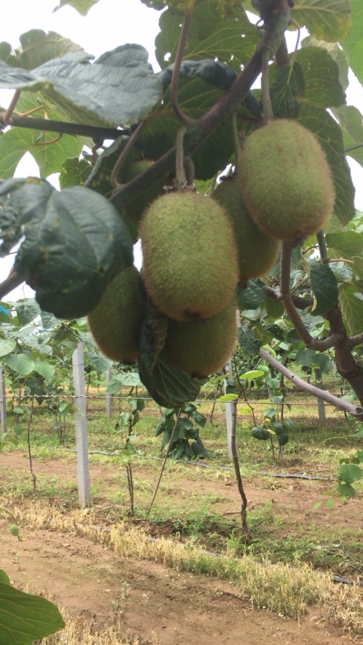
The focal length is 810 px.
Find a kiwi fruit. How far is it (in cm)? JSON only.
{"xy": [189, 255], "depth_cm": 41.6}
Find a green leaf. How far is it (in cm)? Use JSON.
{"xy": [332, 155], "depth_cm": 52.9}
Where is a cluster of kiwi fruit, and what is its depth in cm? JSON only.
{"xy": [214, 247], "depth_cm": 42.1}
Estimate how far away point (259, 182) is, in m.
0.439
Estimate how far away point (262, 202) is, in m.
0.434
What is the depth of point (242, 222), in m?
0.457
